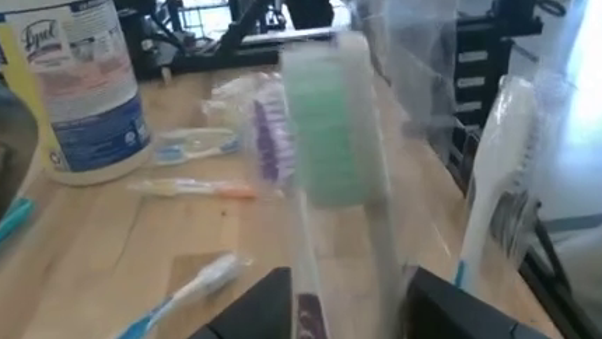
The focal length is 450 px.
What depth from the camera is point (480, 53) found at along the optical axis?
0.723 meters

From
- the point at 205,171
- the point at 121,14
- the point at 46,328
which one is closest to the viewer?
the point at 46,328

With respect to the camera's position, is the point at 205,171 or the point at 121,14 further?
the point at 121,14

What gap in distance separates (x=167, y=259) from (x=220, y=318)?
0.901 ft

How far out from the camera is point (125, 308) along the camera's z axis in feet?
0.961

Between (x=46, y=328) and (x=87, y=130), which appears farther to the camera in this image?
(x=87, y=130)

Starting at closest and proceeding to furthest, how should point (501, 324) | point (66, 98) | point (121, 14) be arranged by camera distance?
point (501, 324) < point (66, 98) < point (121, 14)

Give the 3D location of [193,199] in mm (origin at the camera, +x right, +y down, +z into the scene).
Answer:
(-94, 27, 400)

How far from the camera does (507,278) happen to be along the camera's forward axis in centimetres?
28.4

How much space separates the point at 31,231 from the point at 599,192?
6.453 feet

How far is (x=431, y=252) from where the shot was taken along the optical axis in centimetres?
31.0

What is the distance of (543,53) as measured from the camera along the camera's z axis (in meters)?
3.158

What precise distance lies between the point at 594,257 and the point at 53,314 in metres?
0.655

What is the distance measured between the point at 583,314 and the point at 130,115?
0.398 m

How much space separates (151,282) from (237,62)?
47.2cm

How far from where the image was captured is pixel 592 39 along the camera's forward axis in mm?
3331

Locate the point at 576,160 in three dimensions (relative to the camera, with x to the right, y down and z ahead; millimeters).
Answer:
(1218, -40, 1978)

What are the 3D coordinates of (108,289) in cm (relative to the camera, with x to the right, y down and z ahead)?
(-13.3, 8.3, 31.1)

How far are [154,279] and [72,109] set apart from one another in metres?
0.184

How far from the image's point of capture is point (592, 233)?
660 mm

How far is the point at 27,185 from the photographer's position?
45.3cm

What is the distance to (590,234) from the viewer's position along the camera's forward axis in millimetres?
659

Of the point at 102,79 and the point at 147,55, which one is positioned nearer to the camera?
the point at 102,79
